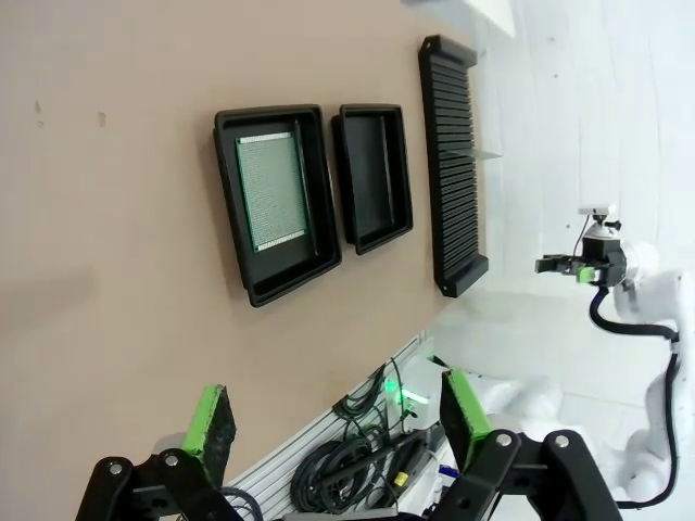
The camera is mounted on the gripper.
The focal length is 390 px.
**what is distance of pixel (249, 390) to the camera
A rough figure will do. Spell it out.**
Four hundred thirteen millimetres

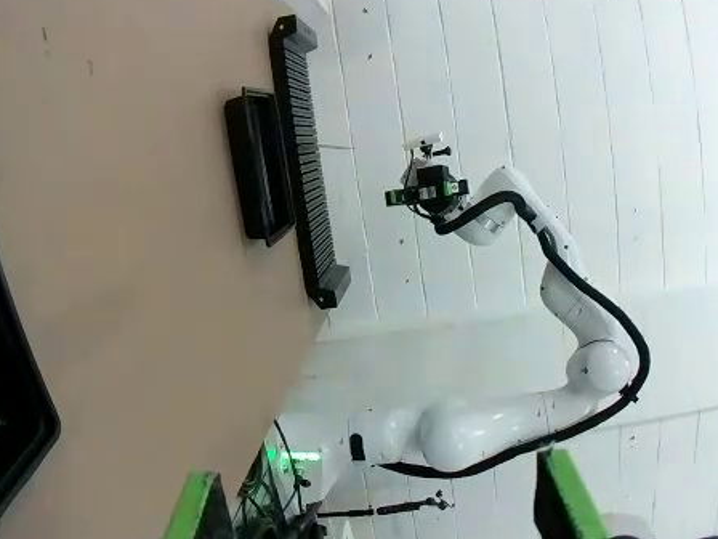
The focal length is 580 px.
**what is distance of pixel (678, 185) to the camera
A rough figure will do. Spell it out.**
One thousand nine hundred fifty-eight millimetres

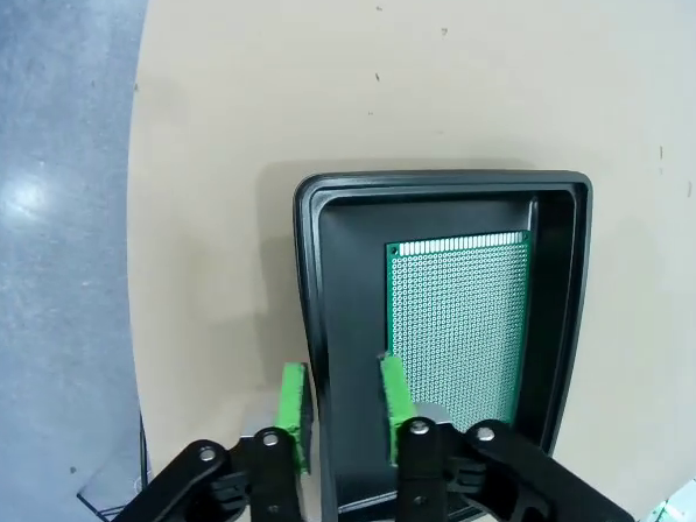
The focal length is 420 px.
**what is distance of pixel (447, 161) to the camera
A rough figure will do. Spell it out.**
One hundred eighty-four millimetres

